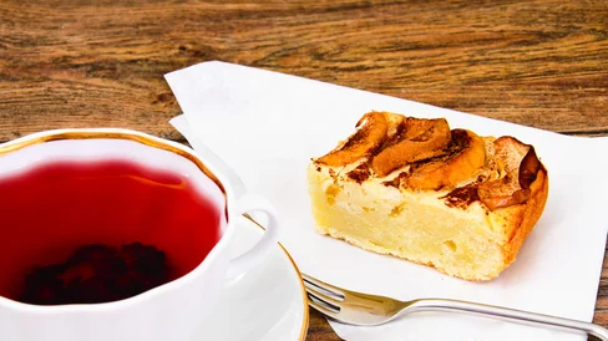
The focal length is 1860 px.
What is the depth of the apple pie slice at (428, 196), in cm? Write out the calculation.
Opposite edges: (313, 158), (535, 225)
Actual size: about 9.1 cm
Size in the image = sqrt((535 - 313)^2 + (225 - 158)^2) = 232 px
Distance from the camera = focal length * actual size / size in the image = 1860 * 9.1 / 232 = 73.0 cm
